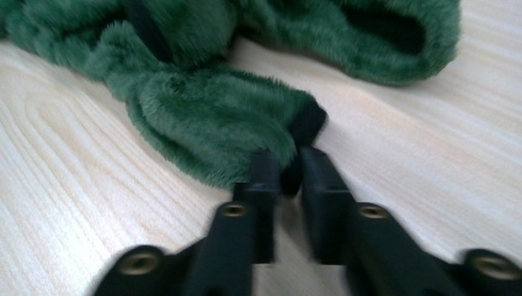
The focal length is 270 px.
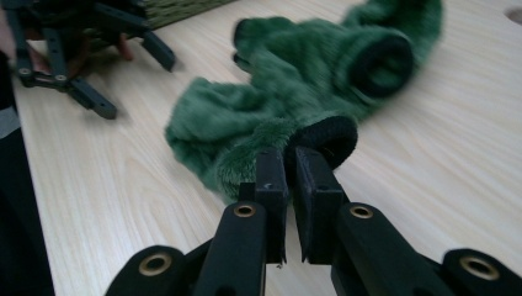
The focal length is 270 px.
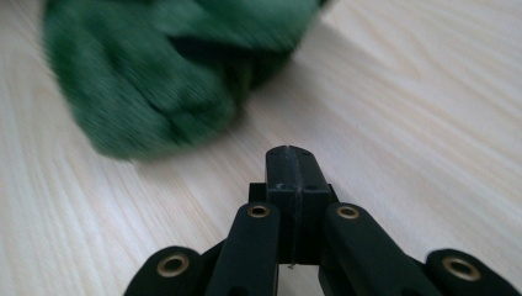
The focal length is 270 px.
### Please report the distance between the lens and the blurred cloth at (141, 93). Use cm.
10.7 cm

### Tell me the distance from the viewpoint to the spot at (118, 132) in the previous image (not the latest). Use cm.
24.1 cm

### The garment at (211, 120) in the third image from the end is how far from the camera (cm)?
10.0 cm

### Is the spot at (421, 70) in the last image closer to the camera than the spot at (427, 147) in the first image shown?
no

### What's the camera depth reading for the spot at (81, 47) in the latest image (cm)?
10.4 cm

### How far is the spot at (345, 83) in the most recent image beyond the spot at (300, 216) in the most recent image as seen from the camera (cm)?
7.2 cm

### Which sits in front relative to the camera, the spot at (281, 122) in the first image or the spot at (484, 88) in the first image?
the spot at (281, 122) in the first image

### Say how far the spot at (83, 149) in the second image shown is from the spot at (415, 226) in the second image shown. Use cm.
26.3 cm

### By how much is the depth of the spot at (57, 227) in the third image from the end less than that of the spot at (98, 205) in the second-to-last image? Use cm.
7.3 cm

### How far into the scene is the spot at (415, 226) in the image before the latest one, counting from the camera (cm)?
16.7 cm

